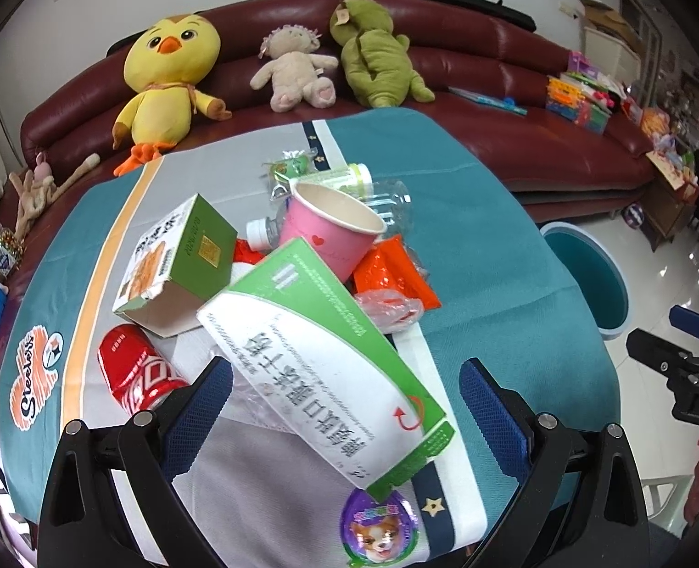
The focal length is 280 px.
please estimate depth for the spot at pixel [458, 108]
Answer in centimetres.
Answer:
74.6
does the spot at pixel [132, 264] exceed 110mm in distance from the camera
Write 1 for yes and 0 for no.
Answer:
1
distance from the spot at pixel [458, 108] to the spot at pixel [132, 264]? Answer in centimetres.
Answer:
95.6
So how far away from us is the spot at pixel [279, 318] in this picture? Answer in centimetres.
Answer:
14.2
